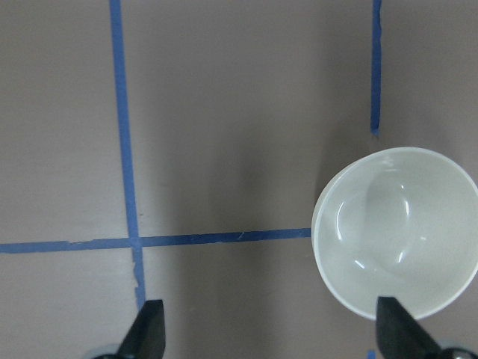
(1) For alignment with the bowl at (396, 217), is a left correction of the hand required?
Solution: no
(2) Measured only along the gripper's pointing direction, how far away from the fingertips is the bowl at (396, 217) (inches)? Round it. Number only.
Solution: 8
